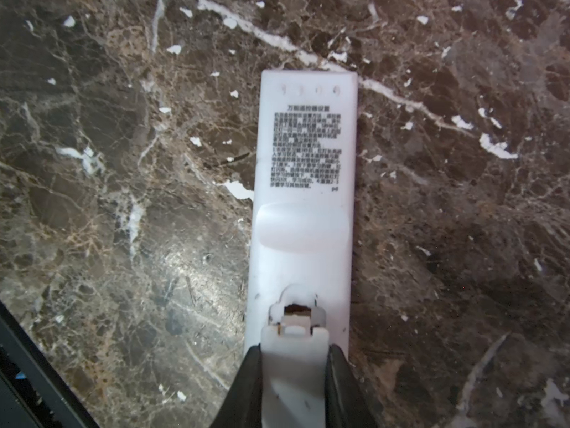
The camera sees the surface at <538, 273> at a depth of 4.7 in.
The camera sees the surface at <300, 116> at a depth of 4.6 in.
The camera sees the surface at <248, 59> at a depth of 5.6 in.
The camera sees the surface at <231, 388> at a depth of 2.7 in.
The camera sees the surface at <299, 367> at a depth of 3.2 in.
